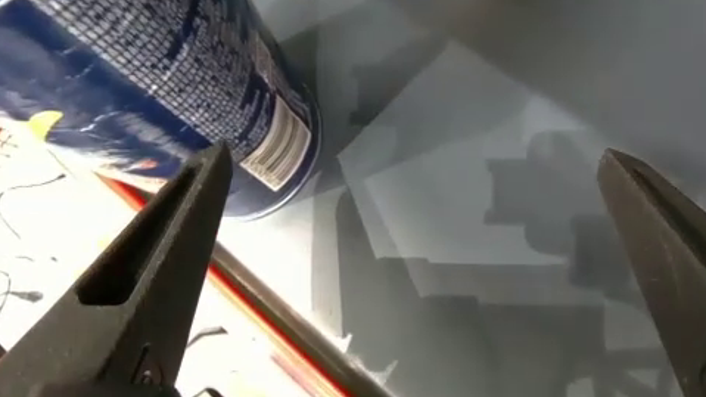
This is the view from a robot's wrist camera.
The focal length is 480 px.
### Work out how far the spot at pixel (x=58, y=117) is from the camera's viewpoint.
0.109 meters

### Is the spot at pixel (x=414, y=213) less than 0.3 meters away from where the picture was taken? (yes/no)
yes

### Which of these is closer to the viewer: the spot at pixel (x=409, y=42) or the spot at pixel (x=263, y=145)?
the spot at pixel (x=263, y=145)

### quick check: the spot at pixel (x=320, y=77) or the spot at pixel (x=369, y=335) closer to cam?
the spot at pixel (x=369, y=335)

### So how far away from us is the spot at pixel (x=565, y=43) in this picture?
0.199 meters

